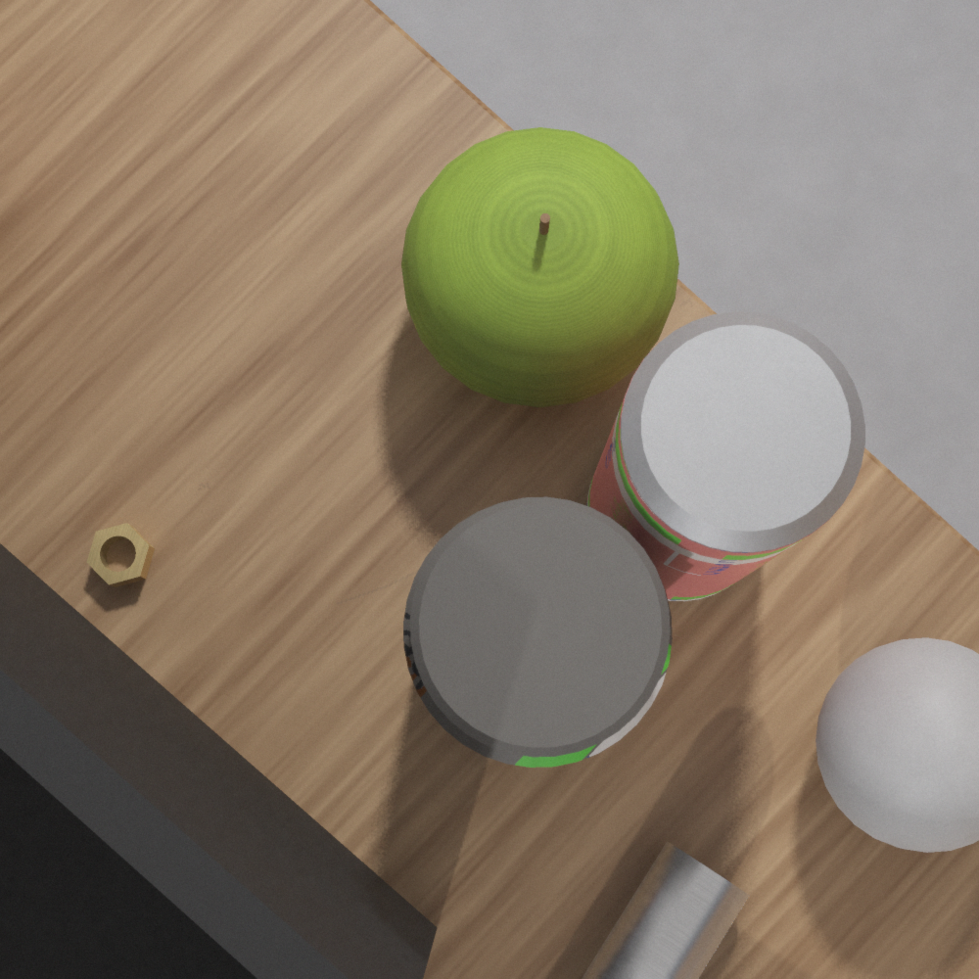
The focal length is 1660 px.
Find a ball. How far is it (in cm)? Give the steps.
Location: (906, 744)
Edges: (897, 641), (897, 847)
Span in pixels = 847 - 641 = 206 px
Actual span ≈ 5.4 cm
Distance from the camera = focal length × actual span / span in pixels = 1660 × 5.4 / 206 = 43.5 cm
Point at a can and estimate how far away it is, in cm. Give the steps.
Location: (729, 448)
Edges: (648, 355), (803, 538)
Span in pixels = √((803 - 648)² + (538 - 355)²) = 240 px
Actual span ≈ 5.2 cm
Distance from the camera = focal length × actual span / span in pixels = 1660 × 5.2 / 240 = 36.0 cm
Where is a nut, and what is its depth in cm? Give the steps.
Location: (103, 547)
Edges: (96, 531), (144, 579)
Span in pixels = √((144 - 96)² + (579 - 531)²) = 68 px
Actual span ≈ 2.0 cm
Distance from the camera = focal length × actual span / span in pixels = 1660 × 2.0 / 68 = 48.8 cm
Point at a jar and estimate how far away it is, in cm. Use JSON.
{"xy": [537, 631], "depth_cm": 35.5}
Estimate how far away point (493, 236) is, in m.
0.428
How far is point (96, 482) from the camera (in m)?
0.488
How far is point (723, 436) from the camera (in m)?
0.354
